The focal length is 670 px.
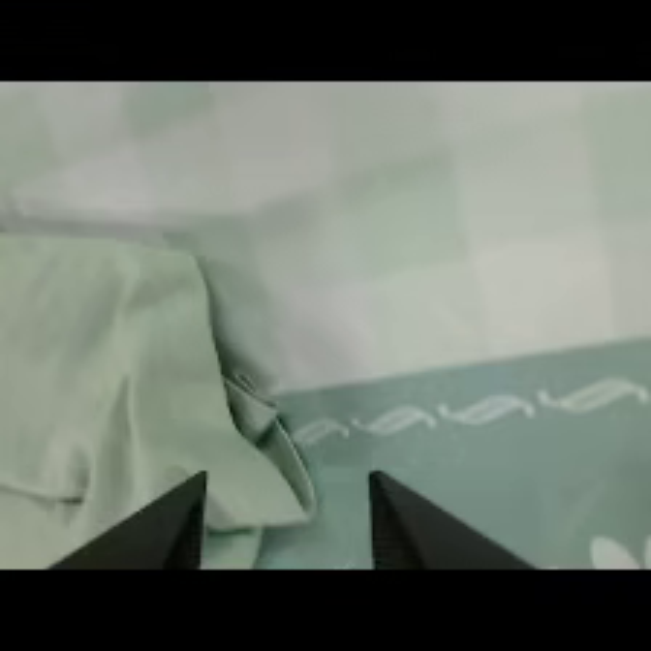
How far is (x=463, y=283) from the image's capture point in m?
0.248

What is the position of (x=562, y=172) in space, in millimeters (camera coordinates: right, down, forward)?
(93, -63, 223)

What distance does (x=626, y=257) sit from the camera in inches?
8.73

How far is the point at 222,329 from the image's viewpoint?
0.987 ft

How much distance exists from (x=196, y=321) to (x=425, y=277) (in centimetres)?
10.6

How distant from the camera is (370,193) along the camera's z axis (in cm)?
25.2

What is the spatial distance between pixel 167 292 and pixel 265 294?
0.048 meters

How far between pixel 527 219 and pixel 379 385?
8.7cm

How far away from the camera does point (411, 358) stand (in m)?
0.266

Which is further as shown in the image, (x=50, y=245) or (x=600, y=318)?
(x=50, y=245)

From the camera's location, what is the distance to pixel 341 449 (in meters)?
0.295

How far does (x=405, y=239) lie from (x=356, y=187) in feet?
0.090

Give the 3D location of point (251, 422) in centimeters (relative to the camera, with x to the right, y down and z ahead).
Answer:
(-1.4, 2.8, 30.7)

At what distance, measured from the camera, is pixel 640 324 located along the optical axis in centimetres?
22.6

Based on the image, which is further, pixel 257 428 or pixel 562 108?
pixel 257 428

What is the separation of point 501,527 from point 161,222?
194mm

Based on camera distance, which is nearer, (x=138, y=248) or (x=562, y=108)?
(x=562, y=108)

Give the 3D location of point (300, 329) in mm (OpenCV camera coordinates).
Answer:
(8, -14, 283)

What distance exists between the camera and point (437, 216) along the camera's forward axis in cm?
24.4

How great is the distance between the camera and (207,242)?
28.8 centimetres

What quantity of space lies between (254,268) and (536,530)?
156 millimetres
